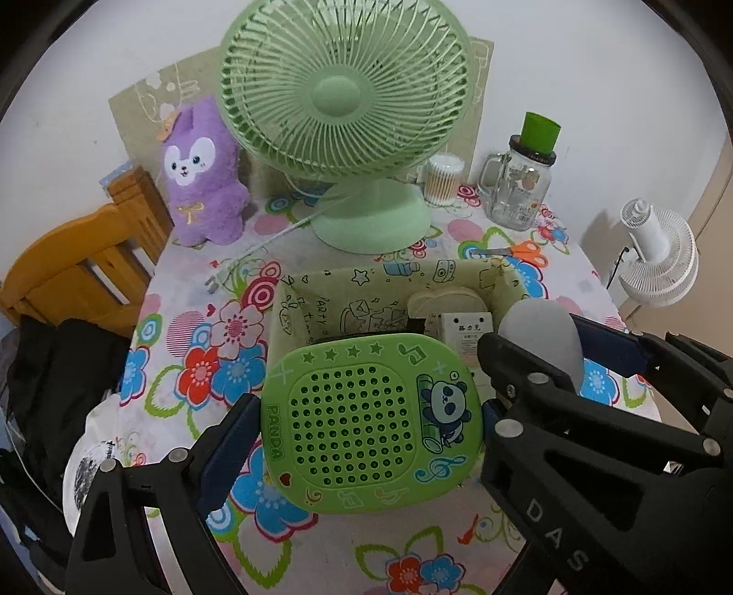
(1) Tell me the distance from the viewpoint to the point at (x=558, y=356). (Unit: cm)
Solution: ~10.8 cm
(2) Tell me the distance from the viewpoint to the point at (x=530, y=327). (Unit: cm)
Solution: ~11.5 cm
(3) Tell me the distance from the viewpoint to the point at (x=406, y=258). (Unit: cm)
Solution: ~34.8 cm
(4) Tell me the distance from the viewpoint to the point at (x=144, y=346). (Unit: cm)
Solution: ~28.0 cm
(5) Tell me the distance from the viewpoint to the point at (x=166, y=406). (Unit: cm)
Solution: ~24.1 cm
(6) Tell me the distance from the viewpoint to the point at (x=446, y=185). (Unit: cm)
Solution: ~38.3 cm
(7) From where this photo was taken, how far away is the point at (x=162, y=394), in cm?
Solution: ~24.9 cm
